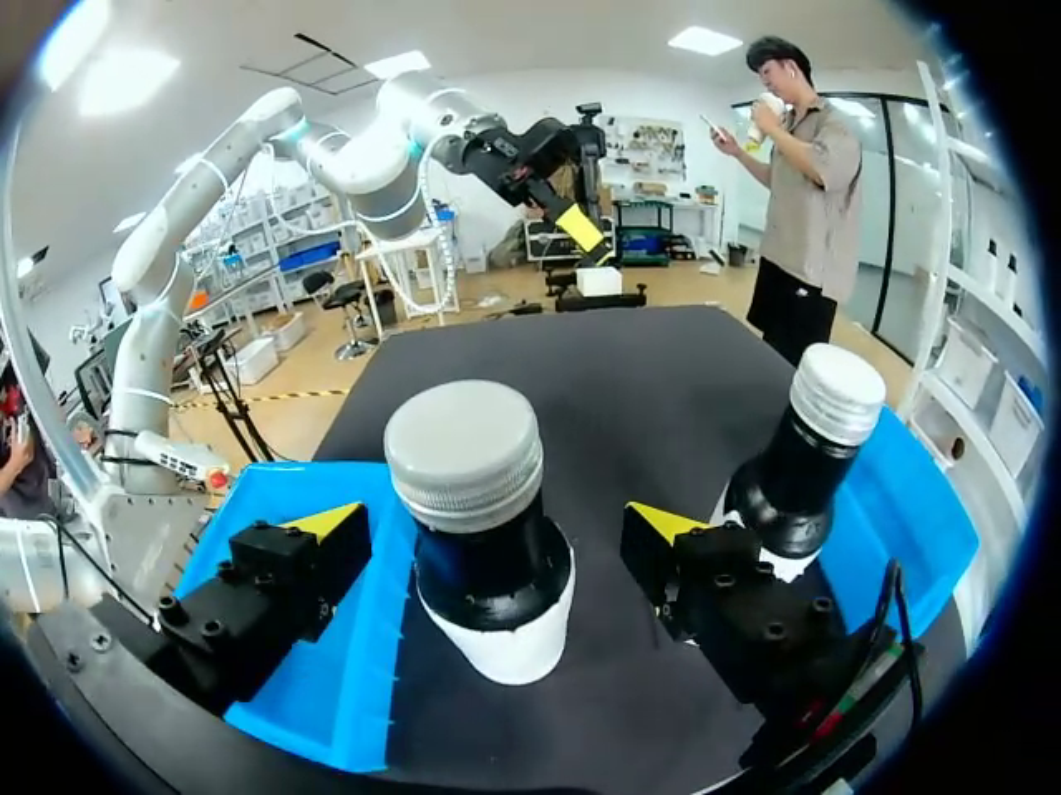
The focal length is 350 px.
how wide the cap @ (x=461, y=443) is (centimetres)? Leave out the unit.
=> 3.6
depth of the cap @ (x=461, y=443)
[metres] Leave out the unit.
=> 0.080
